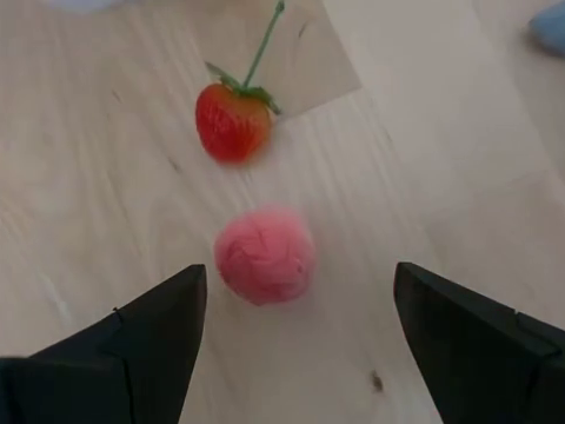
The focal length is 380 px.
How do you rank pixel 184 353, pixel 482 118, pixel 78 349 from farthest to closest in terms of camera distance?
1. pixel 482 118
2. pixel 184 353
3. pixel 78 349

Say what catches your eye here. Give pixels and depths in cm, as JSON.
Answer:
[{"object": "stemmed strawberry", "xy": [233, 120], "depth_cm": 11.6}, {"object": "pink ball", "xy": [264, 253], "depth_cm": 10.4}]

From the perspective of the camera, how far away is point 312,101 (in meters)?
0.131

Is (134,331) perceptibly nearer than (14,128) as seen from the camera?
Yes

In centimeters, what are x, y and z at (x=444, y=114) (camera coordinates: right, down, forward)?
(5.3, -3.2, 12.8)

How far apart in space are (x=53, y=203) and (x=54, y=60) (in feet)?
0.176

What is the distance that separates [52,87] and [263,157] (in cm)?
8.3

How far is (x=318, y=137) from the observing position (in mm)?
129

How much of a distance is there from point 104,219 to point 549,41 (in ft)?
0.520

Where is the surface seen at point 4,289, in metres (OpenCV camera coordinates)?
(-0.098, 0.027, 0.128)

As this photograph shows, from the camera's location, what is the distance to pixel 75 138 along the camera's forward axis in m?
0.133

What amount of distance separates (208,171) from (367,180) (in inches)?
2.10

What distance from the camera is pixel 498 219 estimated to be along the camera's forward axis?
0.123 metres

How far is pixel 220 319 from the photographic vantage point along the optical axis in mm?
124

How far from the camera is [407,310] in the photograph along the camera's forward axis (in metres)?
0.098

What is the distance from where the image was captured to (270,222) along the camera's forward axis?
107mm

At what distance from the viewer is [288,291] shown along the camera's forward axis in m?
0.105

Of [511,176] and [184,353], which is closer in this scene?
[184,353]
